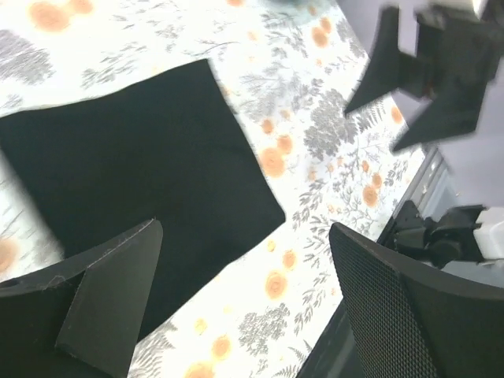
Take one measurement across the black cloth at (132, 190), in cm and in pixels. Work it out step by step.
Physical span ≈ 25.6 cm
Opposite edges: (56, 237), (239, 126)
Span in the image = sqrt((239 - 56)^2 + (237 - 126)^2) = 214 px
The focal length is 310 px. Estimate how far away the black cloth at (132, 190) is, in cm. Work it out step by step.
Distance from the camera = focal length * physical span / span in the image = 310 * 25.6 / 214 = 37.1 cm
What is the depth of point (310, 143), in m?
0.50
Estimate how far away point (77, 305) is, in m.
0.08
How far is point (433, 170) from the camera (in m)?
0.68
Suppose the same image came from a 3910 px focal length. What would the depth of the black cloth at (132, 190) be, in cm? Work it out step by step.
Distance from the camera = focal length * physical span / span in the image = 3910 * 25.6 / 214 = 467.7 cm
